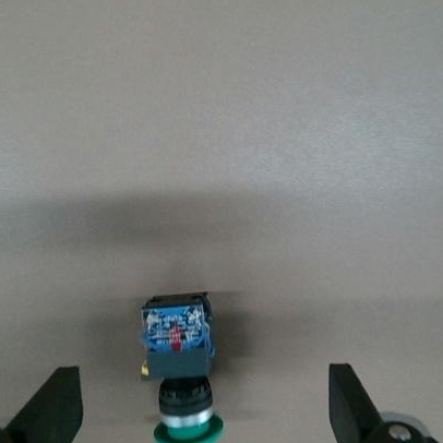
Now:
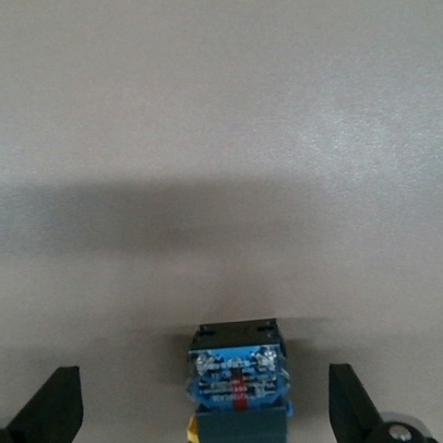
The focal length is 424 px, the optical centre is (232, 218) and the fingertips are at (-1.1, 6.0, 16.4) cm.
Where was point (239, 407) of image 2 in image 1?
[176, 348]
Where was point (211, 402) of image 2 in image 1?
[156, 344]
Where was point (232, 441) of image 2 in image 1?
[172, 371]
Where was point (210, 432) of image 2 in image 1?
[156, 366]
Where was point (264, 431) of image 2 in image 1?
[193, 365]
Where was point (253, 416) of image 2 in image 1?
[186, 354]
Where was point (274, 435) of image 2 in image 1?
[200, 367]
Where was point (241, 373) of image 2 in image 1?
[177, 324]
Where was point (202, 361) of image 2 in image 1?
[150, 317]
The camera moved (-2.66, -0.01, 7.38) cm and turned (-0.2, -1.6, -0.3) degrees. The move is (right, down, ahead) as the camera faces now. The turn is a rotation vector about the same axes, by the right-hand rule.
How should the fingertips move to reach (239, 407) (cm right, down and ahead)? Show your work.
Same point in image 1: (176, 348)
Lens distortion: small
With the camera's turn undone = (176, 348) rotated by (0.2, 1.6, 0.3) degrees = (187, 346)
Shift in y = 346 - 407 = -61 px
Pixels from centre = 346 - 218 = 128 px
Depth = (focal length * move down - pixels from centre * move ahead) / shift = (424 * (-0.01) - 128 * 7.38) / (-61) = (-4.24 - 944.64) / (-61) = -948.88 / (-61) = 15.6 cm
Right of the camera = (x - centre x) * depth / focal length = (239 - 232) * 15.6 / 424 = 0.3 cm
Down from the camera = (y - centre y) * depth / focal length = (407 - 218) * 15.6 / 424 = 7.0 cm
From the fingertips = (right, down, depth) - fingertips = (0.3, 7.0, 15.6) - (-1.1, 6.0, 16.4) = (1.4, 1.0, -0.8) cm
Is that point where the fingertips would close? yes
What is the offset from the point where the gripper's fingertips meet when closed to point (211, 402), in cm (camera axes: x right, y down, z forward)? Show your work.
Same point in image 1: (156, 344)
Lens distortion: small
With the camera's turn undone = (156, 344) rotated by (0.2, 1.6, 0.3) degrees = (168, 341)
Shift in y = 341 - 402 = -61 px
Pixels from centre = 341 - 218 = 123 px
Depth = (focal length * move down - pixels from centre * move ahead) / shift = (424 * (-0.01) - 123 * 7.38) / (-61) = (-4.24 - 907.74) / (-61) = -911.98 / (-61) = 15.0 cm
Right of the camera = (x - centre x) * depth / focal length = (211 - 232) * 15.0 / 424 = -0.7 cm
Down from the camera = (y - centre y) * depth / focal length = (402 - 218) * 15.0 / 424 = 6.5 cm
From the fingertips = (right, down, depth) - fingertips = (-0.7, 6.5, 15.0) - (-1.1, 6.0, 16.4) = (0.4, 0.5, -1.4) cm
Is that point where the fingertips would close? yes
